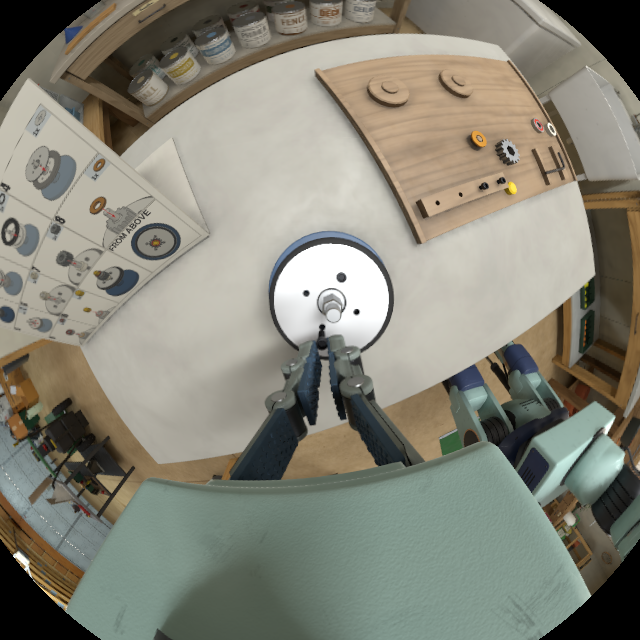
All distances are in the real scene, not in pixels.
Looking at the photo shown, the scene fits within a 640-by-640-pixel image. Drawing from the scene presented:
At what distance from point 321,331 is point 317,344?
0.026m

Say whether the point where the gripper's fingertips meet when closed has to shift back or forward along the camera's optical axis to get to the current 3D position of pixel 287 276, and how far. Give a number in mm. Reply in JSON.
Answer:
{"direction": "forward", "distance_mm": 50}

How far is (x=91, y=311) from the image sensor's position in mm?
263

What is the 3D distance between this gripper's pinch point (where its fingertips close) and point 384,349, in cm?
17.0

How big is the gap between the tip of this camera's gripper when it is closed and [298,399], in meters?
0.048

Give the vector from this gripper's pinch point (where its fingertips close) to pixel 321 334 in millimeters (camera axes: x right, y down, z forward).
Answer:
(-2, -19, 29)

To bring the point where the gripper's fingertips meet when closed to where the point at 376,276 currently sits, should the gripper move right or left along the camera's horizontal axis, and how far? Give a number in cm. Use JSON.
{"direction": "right", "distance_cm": 5.1}

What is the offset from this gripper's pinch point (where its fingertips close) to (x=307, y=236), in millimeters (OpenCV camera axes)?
(-18, -128, 92)

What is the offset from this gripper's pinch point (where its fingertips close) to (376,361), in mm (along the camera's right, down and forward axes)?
(76, 27, 151)

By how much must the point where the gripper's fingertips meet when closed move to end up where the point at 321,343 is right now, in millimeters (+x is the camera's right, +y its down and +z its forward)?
(-2, -12, 16)

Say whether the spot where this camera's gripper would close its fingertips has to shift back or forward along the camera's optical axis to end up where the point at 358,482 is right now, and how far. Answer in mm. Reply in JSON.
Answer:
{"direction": "back", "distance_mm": 130}

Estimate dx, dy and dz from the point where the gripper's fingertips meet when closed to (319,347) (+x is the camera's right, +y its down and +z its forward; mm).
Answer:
(-3, -9, 14)

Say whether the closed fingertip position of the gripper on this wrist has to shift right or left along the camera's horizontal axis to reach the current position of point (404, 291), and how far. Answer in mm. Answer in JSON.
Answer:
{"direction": "right", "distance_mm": 108}

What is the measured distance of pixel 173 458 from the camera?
1.295ft

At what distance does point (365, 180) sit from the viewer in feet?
0.840

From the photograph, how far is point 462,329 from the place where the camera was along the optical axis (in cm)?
30.5

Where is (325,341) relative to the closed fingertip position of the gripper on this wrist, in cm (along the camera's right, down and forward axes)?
(0.1, -1.4, 1.2)

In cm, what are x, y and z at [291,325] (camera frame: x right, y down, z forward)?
(-2.8, 0.5, 22.9)
